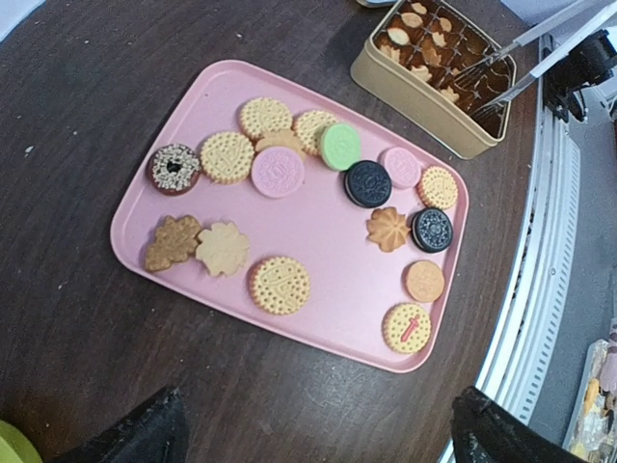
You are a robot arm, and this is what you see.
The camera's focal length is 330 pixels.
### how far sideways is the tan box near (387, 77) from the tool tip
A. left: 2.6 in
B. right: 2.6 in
B

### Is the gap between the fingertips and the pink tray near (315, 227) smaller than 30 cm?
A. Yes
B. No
A

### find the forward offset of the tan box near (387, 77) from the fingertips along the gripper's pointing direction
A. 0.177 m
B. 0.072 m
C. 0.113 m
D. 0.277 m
D

